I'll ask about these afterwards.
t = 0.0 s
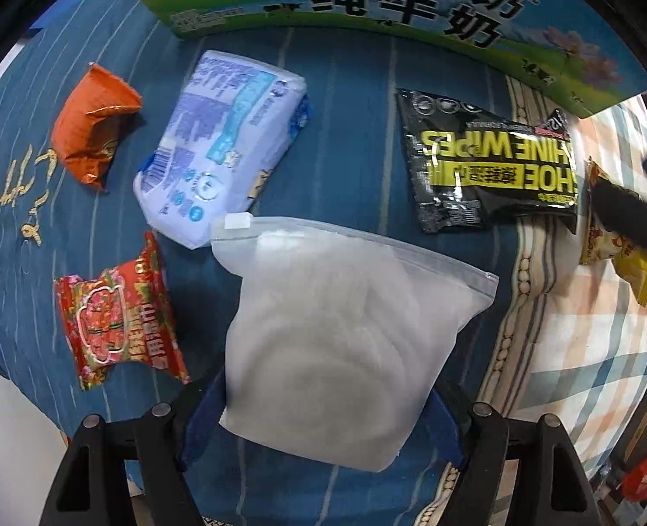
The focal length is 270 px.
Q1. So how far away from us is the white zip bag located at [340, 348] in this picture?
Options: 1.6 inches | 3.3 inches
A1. 3.3 inches

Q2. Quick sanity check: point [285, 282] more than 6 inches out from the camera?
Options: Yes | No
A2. No

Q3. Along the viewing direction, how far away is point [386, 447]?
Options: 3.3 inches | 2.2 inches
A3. 3.3 inches

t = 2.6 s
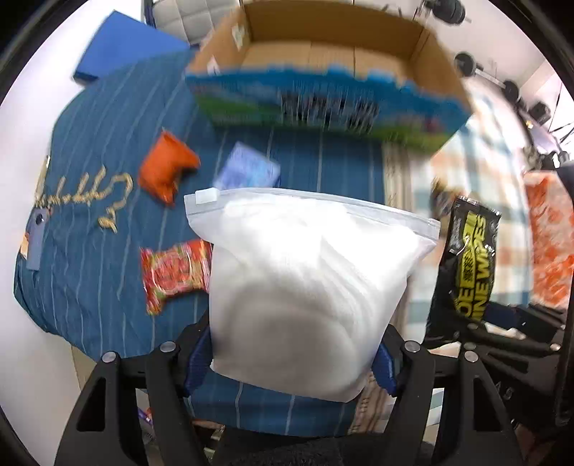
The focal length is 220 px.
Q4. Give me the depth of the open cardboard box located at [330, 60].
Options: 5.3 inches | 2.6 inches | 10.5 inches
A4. 10.5 inches

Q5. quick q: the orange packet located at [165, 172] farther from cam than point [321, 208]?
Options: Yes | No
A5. Yes

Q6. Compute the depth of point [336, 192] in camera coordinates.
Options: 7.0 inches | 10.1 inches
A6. 10.1 inches

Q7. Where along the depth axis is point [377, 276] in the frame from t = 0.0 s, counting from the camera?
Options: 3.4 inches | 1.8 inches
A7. 3.4 inches

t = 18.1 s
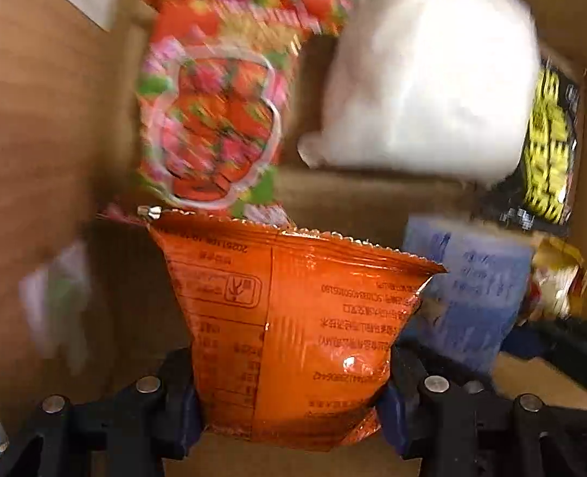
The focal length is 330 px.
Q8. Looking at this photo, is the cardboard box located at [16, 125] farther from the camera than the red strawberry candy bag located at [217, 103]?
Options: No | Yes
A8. No

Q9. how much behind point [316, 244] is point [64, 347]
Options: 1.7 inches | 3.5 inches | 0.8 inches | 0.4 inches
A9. 0.8 inches

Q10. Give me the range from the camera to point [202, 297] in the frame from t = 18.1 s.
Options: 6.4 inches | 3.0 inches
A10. 3.0 inches

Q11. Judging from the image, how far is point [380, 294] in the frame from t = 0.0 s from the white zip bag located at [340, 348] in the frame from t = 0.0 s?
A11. 0.8 inches

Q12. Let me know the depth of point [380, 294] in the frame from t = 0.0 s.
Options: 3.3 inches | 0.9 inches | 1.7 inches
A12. 3.3 inches

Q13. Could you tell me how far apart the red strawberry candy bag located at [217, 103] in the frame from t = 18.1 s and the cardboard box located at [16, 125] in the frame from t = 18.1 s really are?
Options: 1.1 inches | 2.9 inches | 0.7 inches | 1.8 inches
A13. 2.9 inches

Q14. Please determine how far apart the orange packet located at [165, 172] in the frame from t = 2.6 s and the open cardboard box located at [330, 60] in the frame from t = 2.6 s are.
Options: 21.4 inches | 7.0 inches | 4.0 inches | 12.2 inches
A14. 12.2 inches

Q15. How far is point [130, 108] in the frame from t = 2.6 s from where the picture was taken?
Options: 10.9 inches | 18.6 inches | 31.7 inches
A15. 10.9 inches

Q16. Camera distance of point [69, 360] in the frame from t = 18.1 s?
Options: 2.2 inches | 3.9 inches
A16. 3.9 inches

